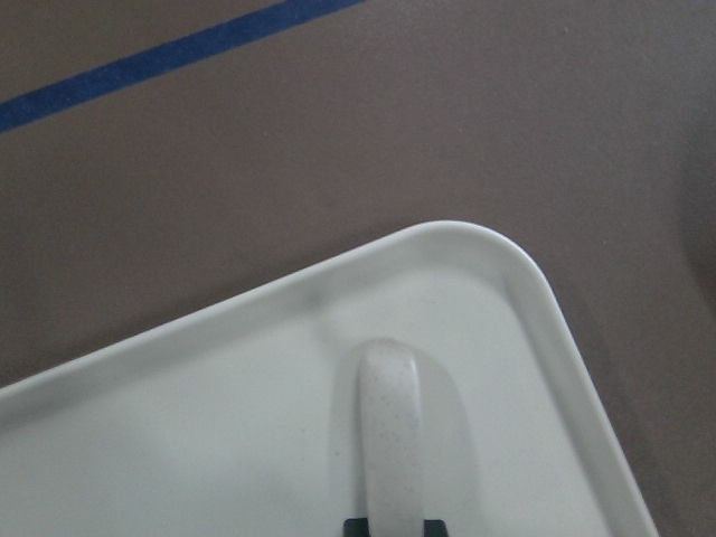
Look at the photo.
The distance between the lens and point (278, 471) is 189 millimetres.
The Euclidean distance from point (620, 320) to point (391, 311) measures 85 millimetres.
Taking depth into account, point (135, 368) and point (121, 282) are 31 millimetres apart.
As far as I can tell, point (121, 282) is 186 millimetres from the camera.
The z-distance from the camera to point (135, 368) is 184 millimetres.
